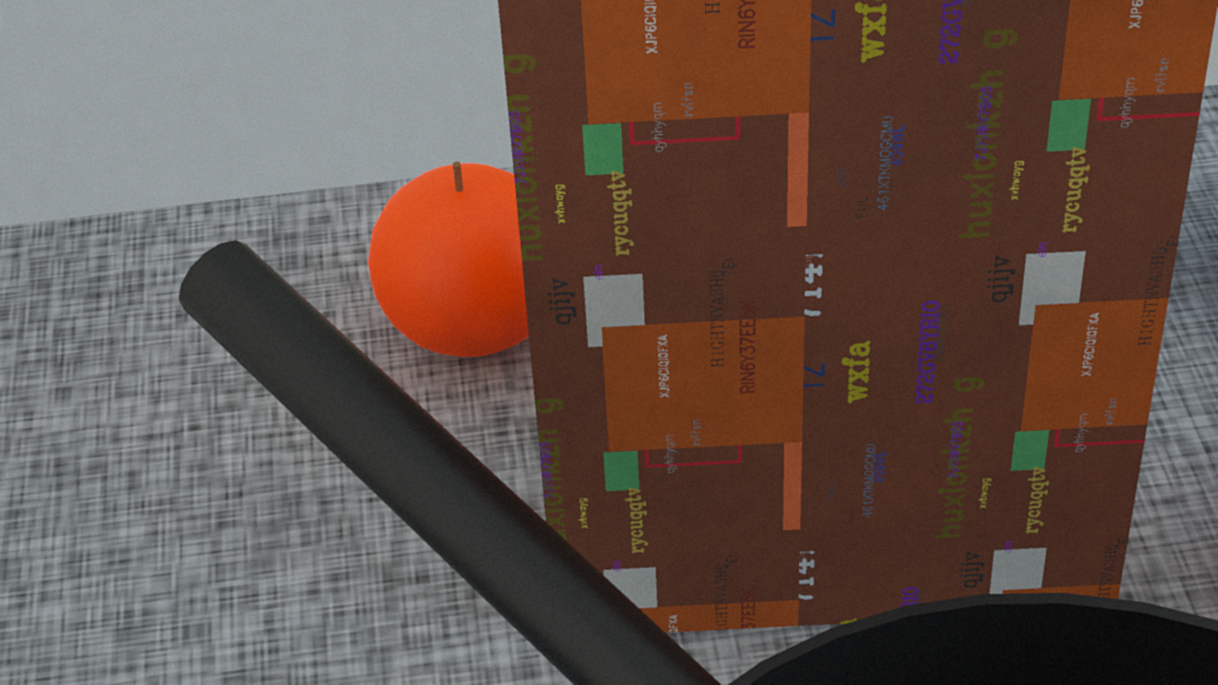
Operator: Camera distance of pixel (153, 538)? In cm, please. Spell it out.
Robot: Sixty-seven centimetres
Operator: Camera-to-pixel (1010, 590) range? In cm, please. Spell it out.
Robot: Sixty-three centimetres
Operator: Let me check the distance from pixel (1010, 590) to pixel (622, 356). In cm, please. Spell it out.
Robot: Fourteen centimetres
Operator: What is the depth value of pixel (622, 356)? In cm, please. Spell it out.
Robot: Fifty-six centimetres
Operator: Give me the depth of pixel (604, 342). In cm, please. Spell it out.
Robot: Fifty-six centimetres
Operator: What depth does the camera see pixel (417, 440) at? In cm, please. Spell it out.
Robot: Fifty-one centimetres
